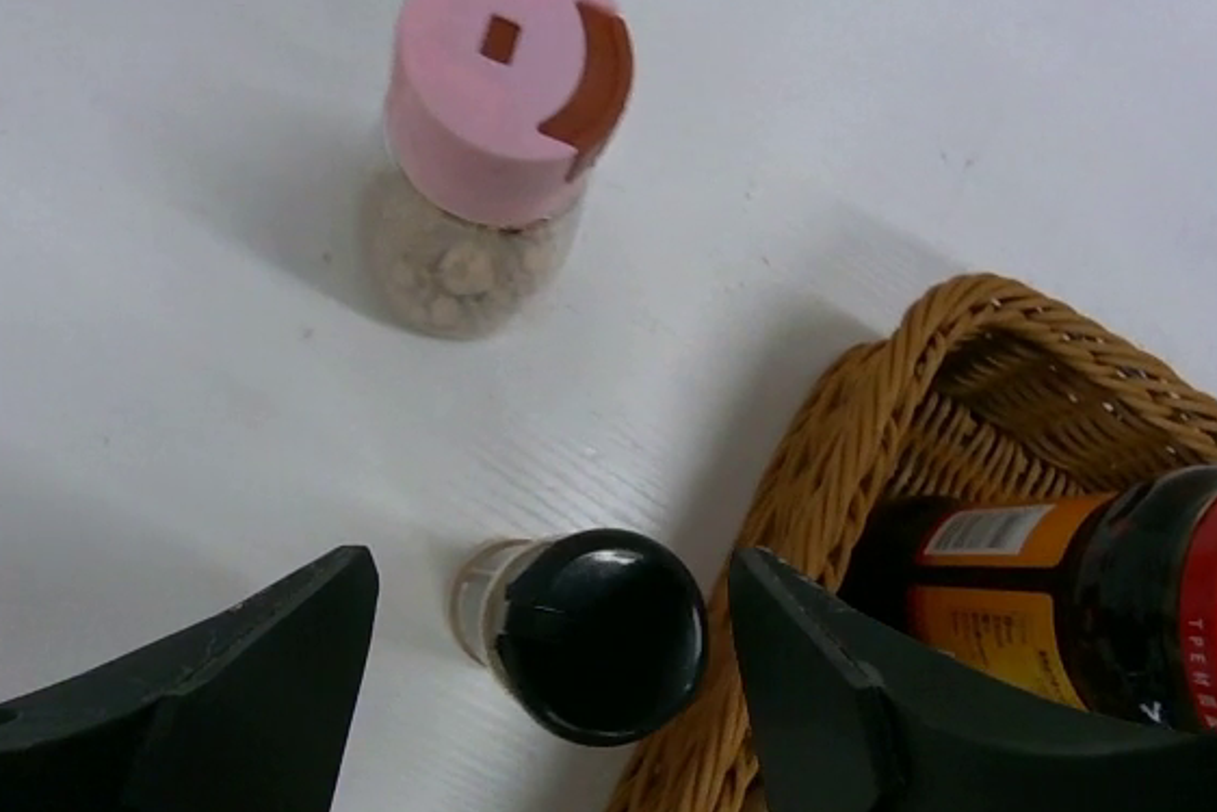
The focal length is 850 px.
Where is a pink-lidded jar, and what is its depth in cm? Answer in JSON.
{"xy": [512, 72], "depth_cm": 16.1}
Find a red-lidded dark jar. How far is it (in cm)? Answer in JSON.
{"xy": [1133, 603], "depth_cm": 16.5}
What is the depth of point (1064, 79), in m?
0.334
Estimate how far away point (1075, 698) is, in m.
0.187
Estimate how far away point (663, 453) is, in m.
0.276
